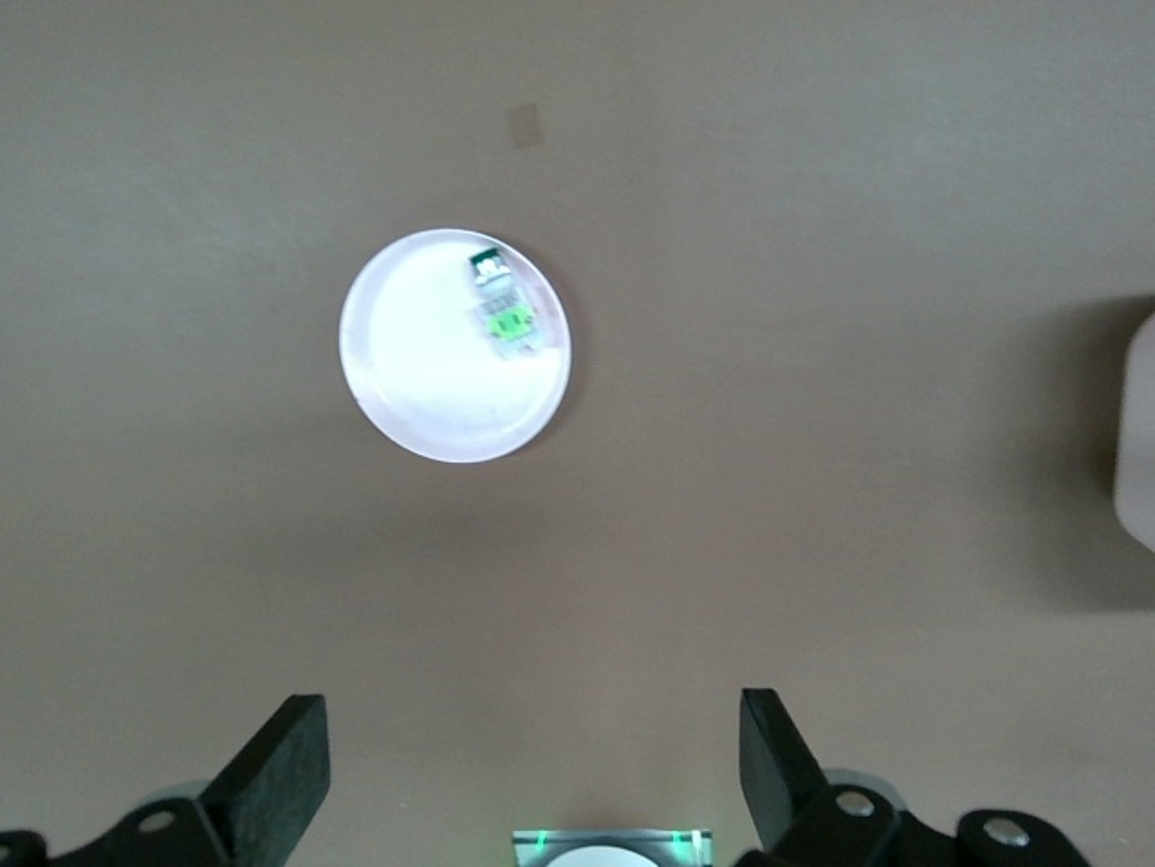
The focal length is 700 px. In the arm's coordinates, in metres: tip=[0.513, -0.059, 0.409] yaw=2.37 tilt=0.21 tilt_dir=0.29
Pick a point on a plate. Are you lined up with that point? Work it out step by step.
Plate: pixel (430, 378)
Spot straight below the gripper: (621, 381)
Offset right in the picture ≈ -0.158 m
Offset up in the picture ≈ 0.003 m
Picture right, in the arm's axes = (cos(yaw), sin(yaw)) = (cos(2.37), sin(2.37)) = (-0.717, 0.697)
Picture up, in the arm's axes = (-sin(yaw), cos(yaw)) = (-0.697, -0.717)
Move = offset right * picture right + offset up * picture up = -0.158 * (-0.717, 0.697) + 0.003 * (-0.697, -0.717) = (0.111, -0.112) m
New position = tip + move = (0.513, -0.059) + (0.111, -0.112) = (0.624, -0.171) m
Length of the move = sqrt(0.111^2 + (-0.112)^2) = 0.158 m
Lined up (within 0.02 m)? 0.158 >= 0.02, so no
